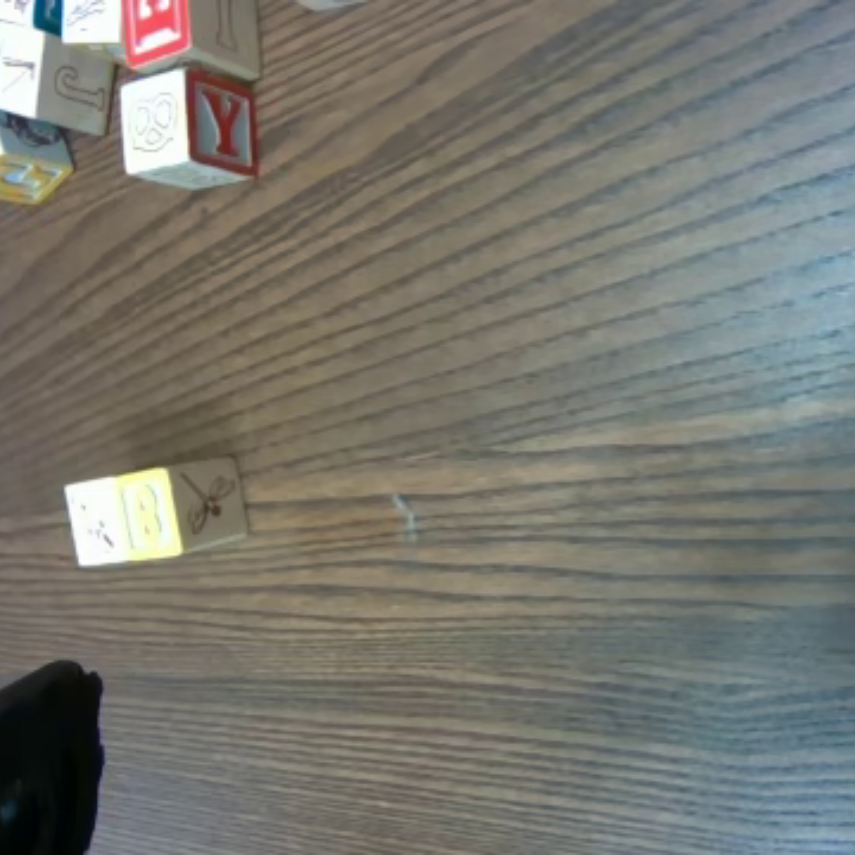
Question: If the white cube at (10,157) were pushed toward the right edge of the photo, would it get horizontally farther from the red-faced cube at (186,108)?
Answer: no

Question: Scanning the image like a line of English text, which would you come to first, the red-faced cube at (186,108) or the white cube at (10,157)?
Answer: the white cube

